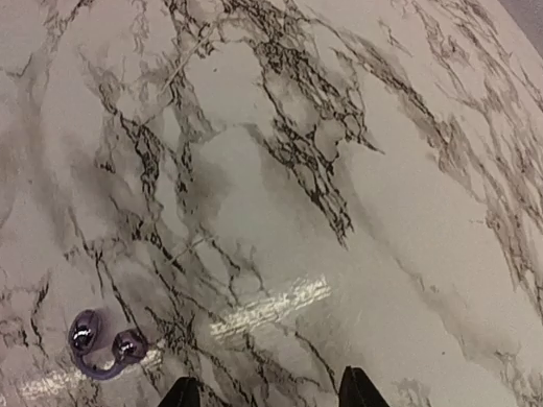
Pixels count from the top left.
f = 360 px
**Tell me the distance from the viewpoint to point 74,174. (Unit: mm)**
147 millimeters.

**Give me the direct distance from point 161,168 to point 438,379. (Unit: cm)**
Approximately 16.9 centimeters.

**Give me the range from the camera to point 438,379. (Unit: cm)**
Roughly 15.3 centimeters.

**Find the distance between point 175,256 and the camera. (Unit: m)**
Looks like 0.146 meters.

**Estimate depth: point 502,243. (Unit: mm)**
189 millimeters or so.

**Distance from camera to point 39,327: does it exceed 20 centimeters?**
nope

